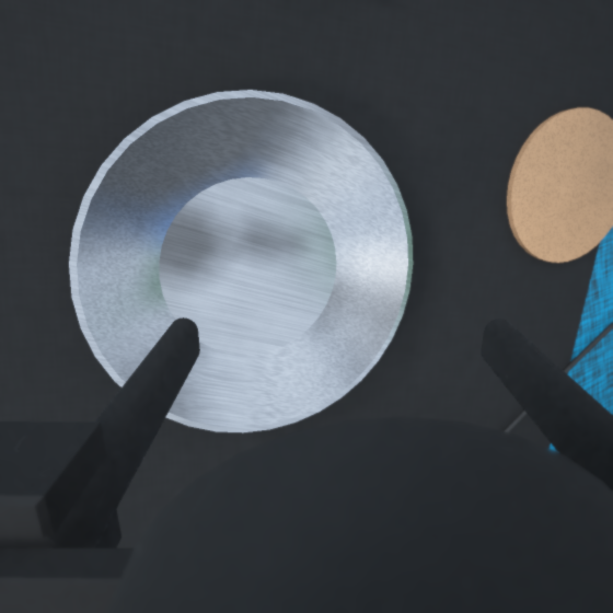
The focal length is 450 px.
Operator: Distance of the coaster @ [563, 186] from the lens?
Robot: Approx. 28.9 cm
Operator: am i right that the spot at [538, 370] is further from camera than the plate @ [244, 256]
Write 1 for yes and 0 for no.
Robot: 0
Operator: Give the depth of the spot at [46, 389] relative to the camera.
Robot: Approx. 22.7 cm
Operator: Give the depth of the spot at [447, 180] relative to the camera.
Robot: Approx. 26.6 cm
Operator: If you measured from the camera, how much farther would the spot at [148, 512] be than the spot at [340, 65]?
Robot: Approx. 3.4 cm
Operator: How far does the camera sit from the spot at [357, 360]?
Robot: Approx. 25.6 cm
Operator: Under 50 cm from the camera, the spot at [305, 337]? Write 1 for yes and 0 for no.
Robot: 1
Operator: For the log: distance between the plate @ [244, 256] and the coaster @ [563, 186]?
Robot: Approx. 21.3 cm
